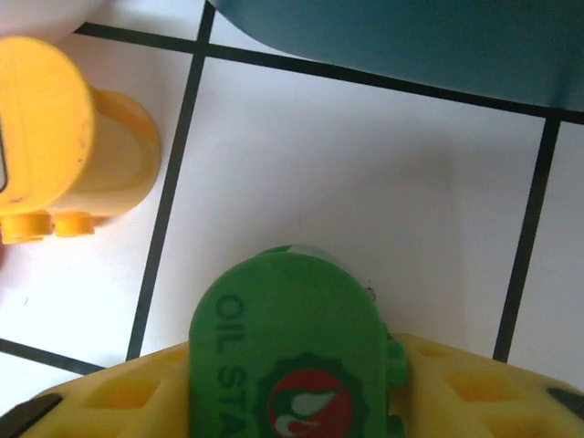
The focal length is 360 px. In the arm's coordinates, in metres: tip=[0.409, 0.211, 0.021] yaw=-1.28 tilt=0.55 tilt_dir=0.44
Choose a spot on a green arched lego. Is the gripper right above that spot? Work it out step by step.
Green arched lego: pixel (286, 356)
Spot straight below the gripper: (299, 355)
Error right in the image: about 0.000 m
Error up in the image: about 0.006 m
Image right, in the arm's axes = (cos(yaw), sin(yaw)) = (cos(-1.28), sin(-1.28)) = (0.287, -0.958)
Image up, in the arm's axes = (-sin(yaw), cos(yaw)) = (0.958, 0.287)
Move = error right * image right + error up * image up = 0.000 * (0.287, -0.958) + 0.006 * (0.958, 0.287) = (0.006, 0.002) m
Target = tip + move = (0.409, 0.211) + (0.006, 0.002) = (0.415, 0.213) m
Distance to move = sqrt(0.006^2 + 0.002^2) = 0.006 m
Lined up (within 0.02 m)? 0.006 < 0.02, so yes
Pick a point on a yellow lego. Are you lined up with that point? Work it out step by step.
Yellow lego: pixel (64, 137)
Spot straight below the gripper: (299, 355)
Error right in the image: about -0.045 m
Error up in the image: about 0.051 m
Image right, in the arm's axes = (cos(yaw), sin(yaw)) = (cos(-1.28), sin(-1.28)) = (0.287, -0.958)
Image up, in the arm's axes = (-sin(yaw), cos(yaw)) = (0.958, 0.287)
Move = error right * image right + error up * image up = -0.045 * (0.287, -0.958) + 0.051 * (0.958, 0.287) = (0.036, 0.058) m
Target = tip + move = (0.409, 0.211) + (0.036, 0.058) = (0.445, 0.269) m
Distance to move = sqrt(0.036^2 + 0.058^2) = 0.068 m
Lined up (within 0.02 m)? 0.068 >= 0.02, so no
